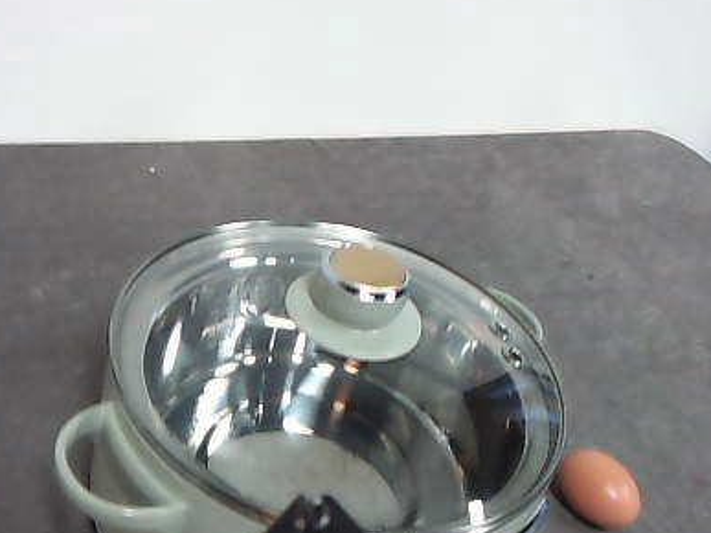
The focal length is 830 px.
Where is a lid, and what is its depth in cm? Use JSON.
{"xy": [342, 401], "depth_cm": 52.6}
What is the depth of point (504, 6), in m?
0.912
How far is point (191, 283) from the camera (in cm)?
46.5
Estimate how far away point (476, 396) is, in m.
0.491
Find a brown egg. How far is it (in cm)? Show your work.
Position in the image: (599, 487)
Edges: (582, 518), (616, 461)
Apparent size = √((616 - 582)² + (518 - 461)²) = 66 px
Actual size ≈ 4.5 cm
Distance from the camera = focal length · actual size / apparent size = 830 · 4.5 / 66 = 56.6 cm
